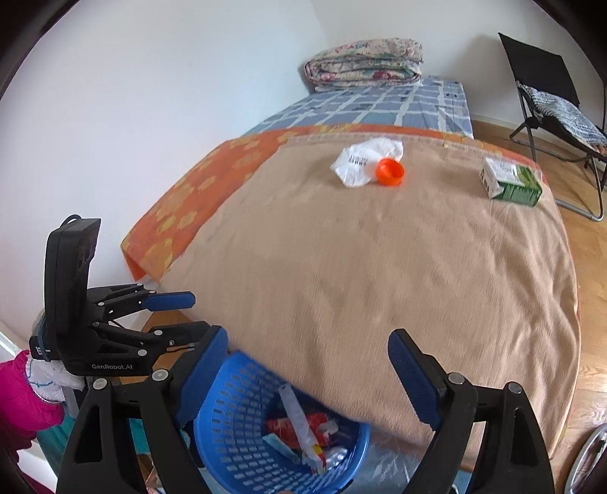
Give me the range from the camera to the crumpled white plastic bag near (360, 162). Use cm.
37.4 centimeters
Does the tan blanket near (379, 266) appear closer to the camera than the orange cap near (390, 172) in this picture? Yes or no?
Yes
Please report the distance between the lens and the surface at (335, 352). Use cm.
22.9 centimeters
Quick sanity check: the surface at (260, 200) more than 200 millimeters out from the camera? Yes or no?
Yes
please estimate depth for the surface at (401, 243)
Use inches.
11.2 inches
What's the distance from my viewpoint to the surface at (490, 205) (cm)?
27.2 centimeters
